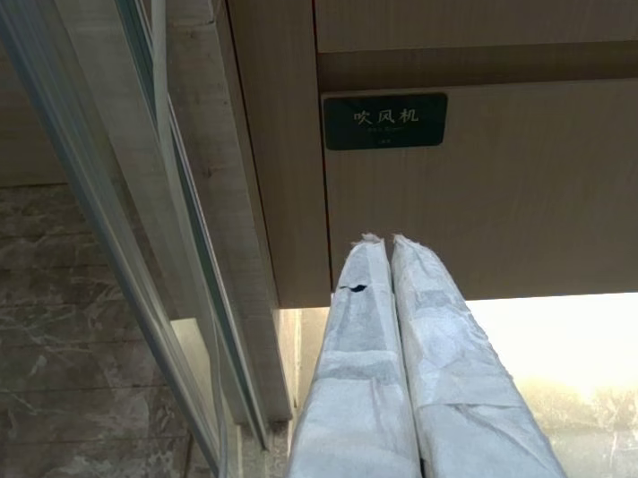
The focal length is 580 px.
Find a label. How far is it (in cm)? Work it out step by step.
Location: (383, 122)
Endpoints: (323, 124), (445, 119)
Size in the image = sqrt((445 - 323)^2 + (124 - 119)^2) = 122 px
Actual size ≈ 10.2 cm
Depth = focal length * actual size / size in the image = 580 * 10.2 / 122 = 48.5 cm
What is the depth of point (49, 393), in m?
0.804
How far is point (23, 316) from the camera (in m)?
0.904
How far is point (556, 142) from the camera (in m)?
0.500
